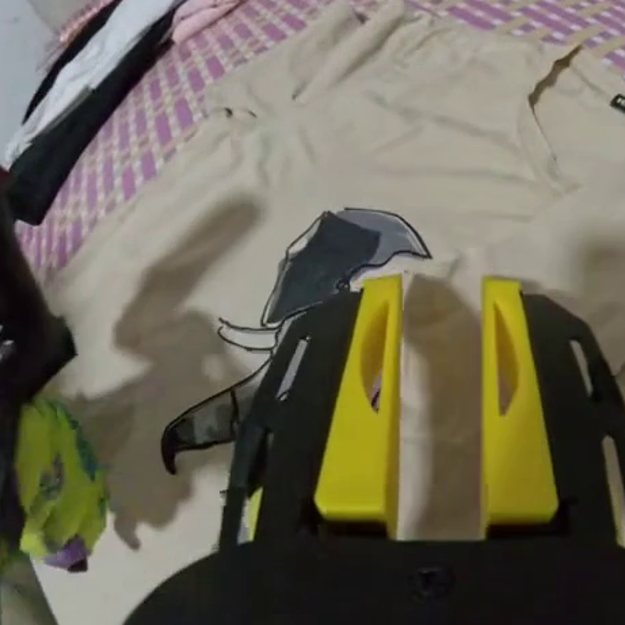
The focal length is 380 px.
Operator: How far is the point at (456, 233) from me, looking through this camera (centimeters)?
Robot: about 22.7 centimeters
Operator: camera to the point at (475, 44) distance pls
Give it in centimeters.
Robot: about 28.6 centimeters
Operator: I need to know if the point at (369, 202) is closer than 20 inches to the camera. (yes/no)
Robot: yes
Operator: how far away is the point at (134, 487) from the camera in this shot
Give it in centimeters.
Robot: about 26.7 centimeters
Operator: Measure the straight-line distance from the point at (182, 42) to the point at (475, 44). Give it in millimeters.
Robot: about 499 millimeters
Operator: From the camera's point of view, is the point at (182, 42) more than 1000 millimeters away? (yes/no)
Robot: no
